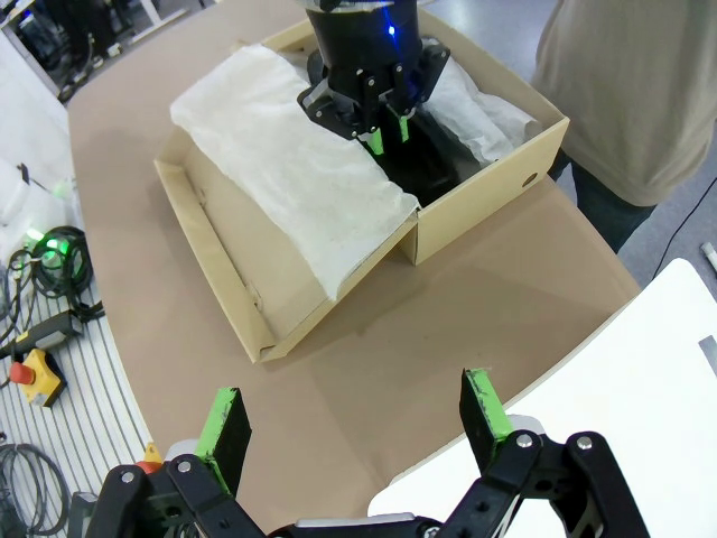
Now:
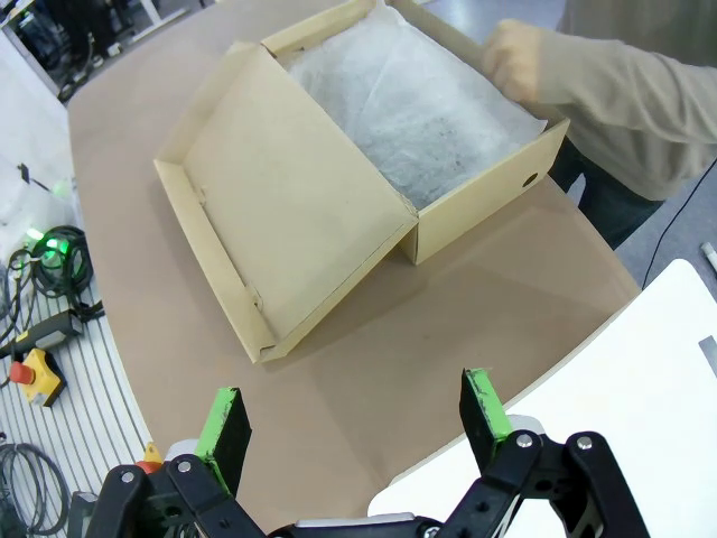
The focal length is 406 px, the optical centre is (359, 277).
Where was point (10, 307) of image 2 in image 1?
[10, 308]
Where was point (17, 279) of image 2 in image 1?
[17, 280]
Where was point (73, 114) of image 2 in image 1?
[73, 115]
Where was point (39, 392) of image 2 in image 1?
[39, 393]
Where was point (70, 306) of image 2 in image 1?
[70, 306]
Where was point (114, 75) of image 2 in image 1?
[114, 75]
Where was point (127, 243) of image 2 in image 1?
[127, 244]
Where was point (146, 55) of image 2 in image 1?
[146, 56]
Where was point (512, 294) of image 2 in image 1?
[511, 294]
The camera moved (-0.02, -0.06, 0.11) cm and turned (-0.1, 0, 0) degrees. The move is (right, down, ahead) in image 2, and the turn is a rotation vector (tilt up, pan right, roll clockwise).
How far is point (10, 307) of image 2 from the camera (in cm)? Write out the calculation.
Same point in image 1: (10, 308)
Lens distortion: too large to triangulate
Depth ~ 61.2 cm
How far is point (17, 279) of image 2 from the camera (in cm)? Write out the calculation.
Same point in image 1: (17, 280)
Lens distortion: too large to triangulate
Depth ~ 60.8 cm
